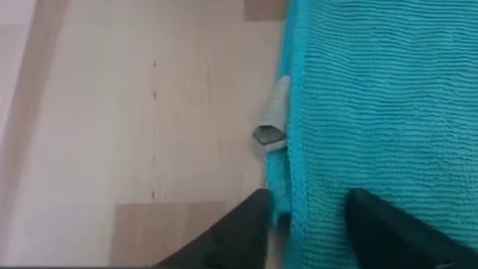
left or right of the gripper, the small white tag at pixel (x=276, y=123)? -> Left
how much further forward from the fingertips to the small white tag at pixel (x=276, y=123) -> 0.014 meters
